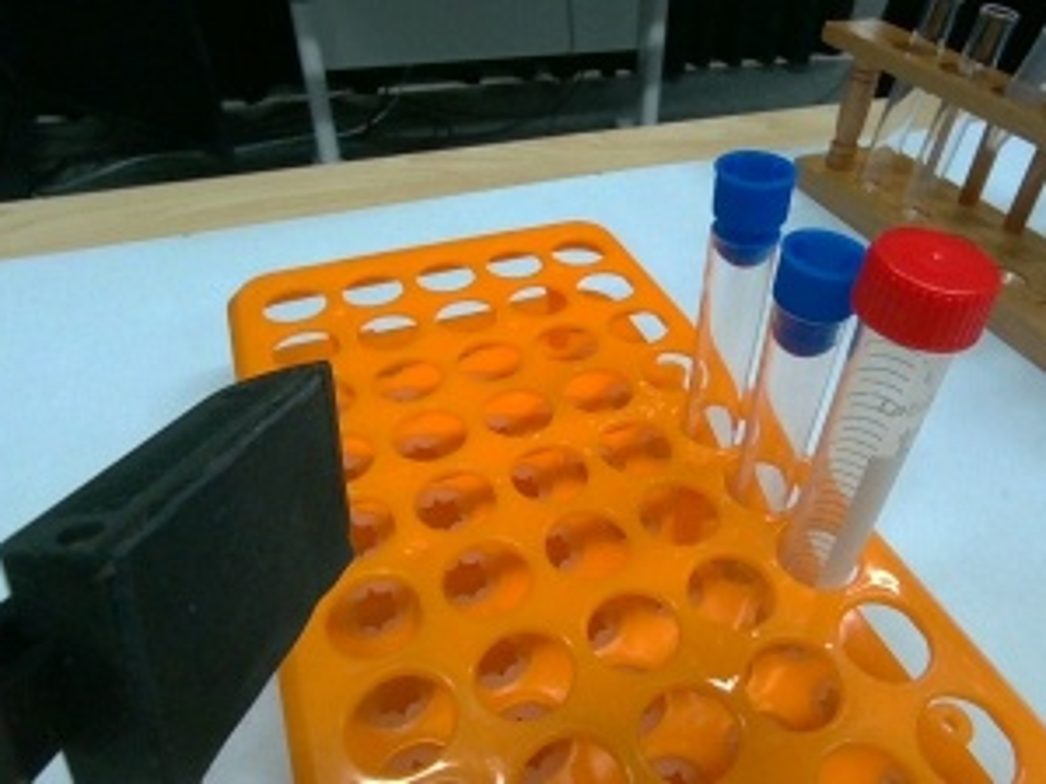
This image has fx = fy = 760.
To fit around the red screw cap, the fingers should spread 2 cm.
